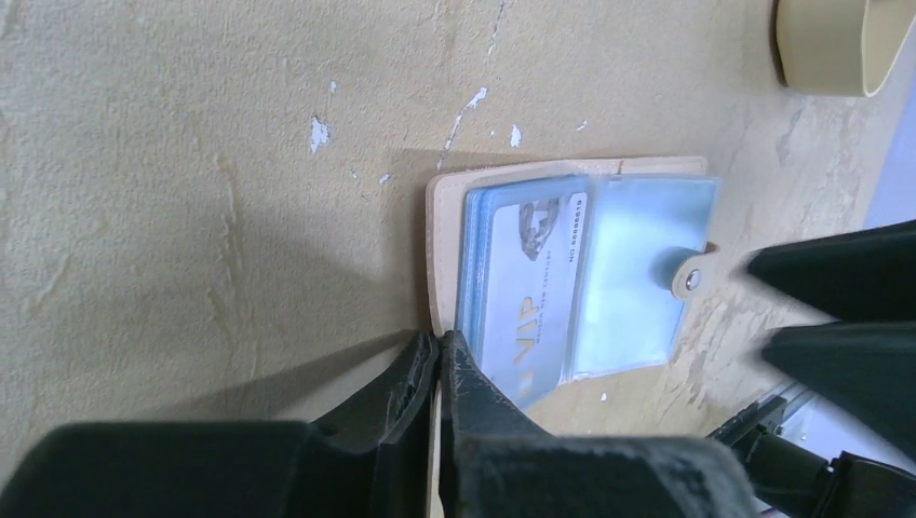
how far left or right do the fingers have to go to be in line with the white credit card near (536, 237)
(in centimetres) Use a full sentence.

Taken left-right from the claw, the white credit card near (536, 237) is located 3.2 centimetres to the right.

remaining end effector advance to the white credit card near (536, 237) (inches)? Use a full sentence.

Ignoring sideways offset, the white credit card near (536, 237) is ahead of the fingertips along the gripper's pointing direction by 1.3 inches.

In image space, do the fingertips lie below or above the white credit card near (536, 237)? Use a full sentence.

The fingertips appear below the white credit card near (536, 237) in the image.

